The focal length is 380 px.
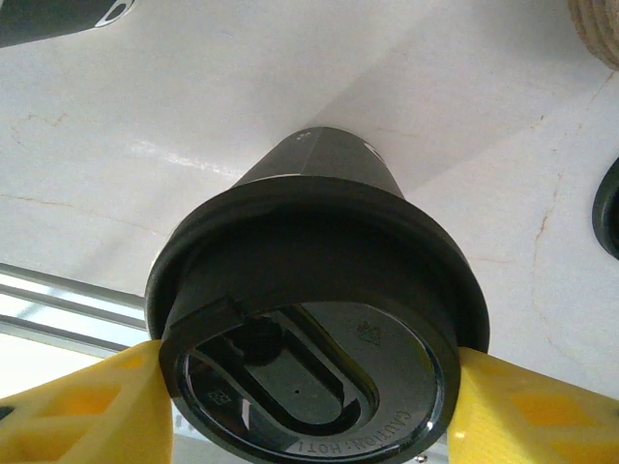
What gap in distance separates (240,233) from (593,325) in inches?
9.82

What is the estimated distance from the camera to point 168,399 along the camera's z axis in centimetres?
8.8

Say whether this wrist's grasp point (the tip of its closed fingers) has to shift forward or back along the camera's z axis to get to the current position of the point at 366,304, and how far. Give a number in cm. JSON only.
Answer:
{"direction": "back", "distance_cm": 2.3}

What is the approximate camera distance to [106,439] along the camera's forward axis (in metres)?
0.062

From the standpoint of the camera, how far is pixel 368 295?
0.231 ft

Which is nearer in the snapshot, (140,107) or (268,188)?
(268,188)

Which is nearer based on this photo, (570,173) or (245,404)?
(245,404)

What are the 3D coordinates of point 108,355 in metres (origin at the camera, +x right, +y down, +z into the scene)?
(-0.147, 0.091, 0.279)

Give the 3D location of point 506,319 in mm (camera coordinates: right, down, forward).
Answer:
(124, 55, 235)

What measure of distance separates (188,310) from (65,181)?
0.182m

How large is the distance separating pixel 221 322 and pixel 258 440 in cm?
4.6

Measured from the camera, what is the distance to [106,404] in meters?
0.066

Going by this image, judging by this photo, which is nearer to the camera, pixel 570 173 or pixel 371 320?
pixel 371 320

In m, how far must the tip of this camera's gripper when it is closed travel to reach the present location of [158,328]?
0.042

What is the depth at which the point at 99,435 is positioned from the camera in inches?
2.36

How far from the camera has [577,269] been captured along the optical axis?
8.44 inches

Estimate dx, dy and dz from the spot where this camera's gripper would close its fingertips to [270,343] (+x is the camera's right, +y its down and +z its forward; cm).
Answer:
(-0.9, -1.0, -1.2)

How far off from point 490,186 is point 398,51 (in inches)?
3.25

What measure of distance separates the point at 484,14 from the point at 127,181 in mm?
193

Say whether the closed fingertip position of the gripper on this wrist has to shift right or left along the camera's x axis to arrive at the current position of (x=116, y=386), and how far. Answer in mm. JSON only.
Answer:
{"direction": "left", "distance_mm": 38}

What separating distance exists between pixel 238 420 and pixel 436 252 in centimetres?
6.5

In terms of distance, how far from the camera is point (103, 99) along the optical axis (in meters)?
0.189

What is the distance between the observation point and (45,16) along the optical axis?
0.111 metres

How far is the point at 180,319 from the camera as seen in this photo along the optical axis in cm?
7.7

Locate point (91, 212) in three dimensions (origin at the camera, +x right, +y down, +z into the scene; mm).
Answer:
(-127, -12, 221)
